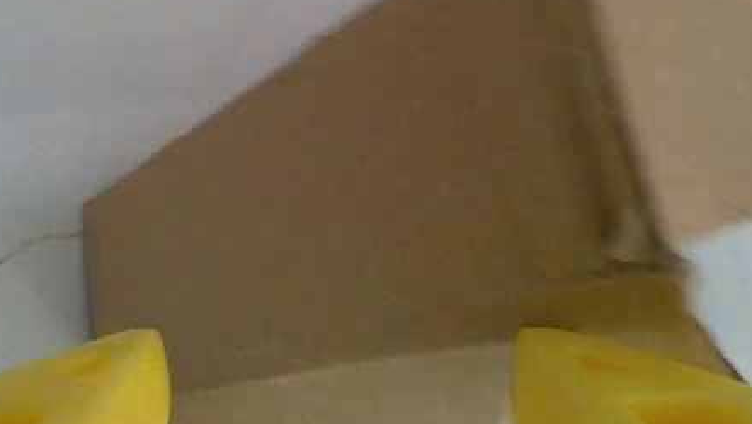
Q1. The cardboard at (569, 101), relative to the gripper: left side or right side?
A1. right

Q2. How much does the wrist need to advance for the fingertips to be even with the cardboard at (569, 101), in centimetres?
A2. 0.6

